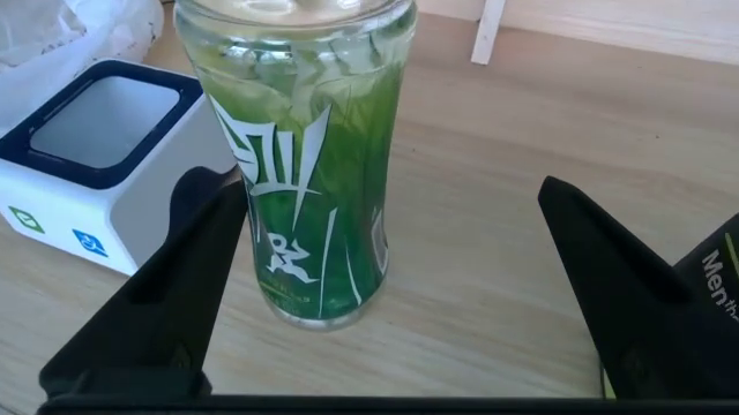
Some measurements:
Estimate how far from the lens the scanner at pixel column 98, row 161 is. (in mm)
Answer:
190 millimetres
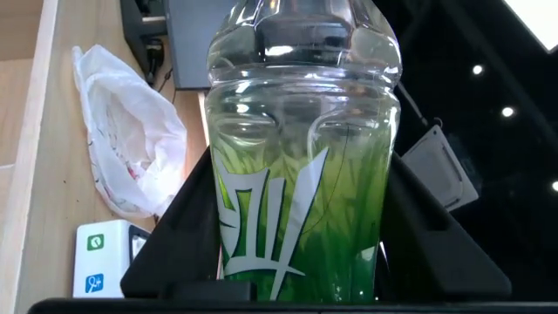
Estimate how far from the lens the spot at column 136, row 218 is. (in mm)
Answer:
526 millimetres
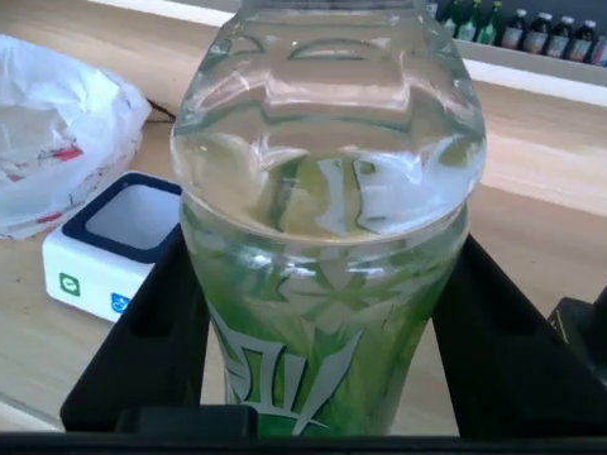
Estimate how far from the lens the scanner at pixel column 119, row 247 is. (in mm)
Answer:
285 millimetres
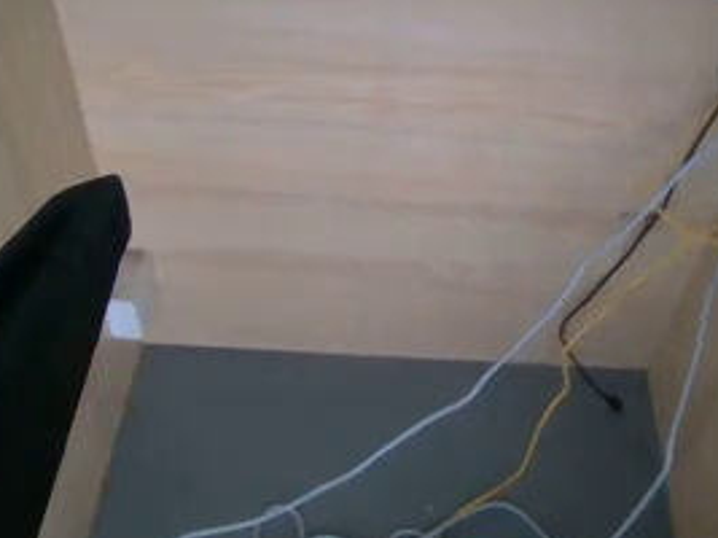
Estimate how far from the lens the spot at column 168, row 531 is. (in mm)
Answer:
1161 millimetres
